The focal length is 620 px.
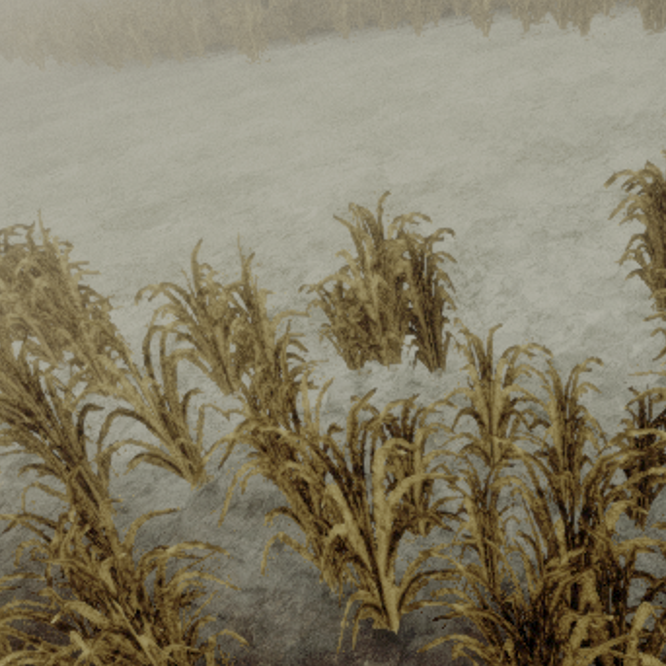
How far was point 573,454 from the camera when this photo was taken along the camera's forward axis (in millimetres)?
4427

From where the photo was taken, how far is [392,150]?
11296mm

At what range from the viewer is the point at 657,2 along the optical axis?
1299 centimetres

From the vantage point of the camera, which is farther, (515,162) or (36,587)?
(515,162)

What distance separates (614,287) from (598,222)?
1.47 metres

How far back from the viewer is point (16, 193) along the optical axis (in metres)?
13.6

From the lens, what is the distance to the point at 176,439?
5.11m

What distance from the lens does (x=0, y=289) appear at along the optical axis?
24.6 ft

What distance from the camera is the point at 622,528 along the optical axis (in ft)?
15.0

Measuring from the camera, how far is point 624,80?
1161cm

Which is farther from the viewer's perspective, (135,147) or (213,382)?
(135,147)

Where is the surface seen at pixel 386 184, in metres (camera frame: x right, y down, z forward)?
(0.92, -2.54, 10.21)

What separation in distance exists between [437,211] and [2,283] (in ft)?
18.7

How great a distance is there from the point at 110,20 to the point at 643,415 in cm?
2298

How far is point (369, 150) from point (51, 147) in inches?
352

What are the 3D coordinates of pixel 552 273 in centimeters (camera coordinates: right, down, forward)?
(264, -74, 726)

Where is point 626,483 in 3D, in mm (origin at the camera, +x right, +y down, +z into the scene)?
(1597, 799, 3359)

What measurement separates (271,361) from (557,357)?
2.83 m

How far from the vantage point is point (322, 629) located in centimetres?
452

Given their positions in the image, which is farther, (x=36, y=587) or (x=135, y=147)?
(x=135, y=147)

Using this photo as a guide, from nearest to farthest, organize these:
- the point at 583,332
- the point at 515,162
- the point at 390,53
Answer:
1. the point at 583,332
2. the point at 515,162
3. the point at 390,53

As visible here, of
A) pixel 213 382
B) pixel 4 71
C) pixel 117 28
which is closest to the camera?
pixel 213 382

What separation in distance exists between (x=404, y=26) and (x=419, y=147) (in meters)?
9.74
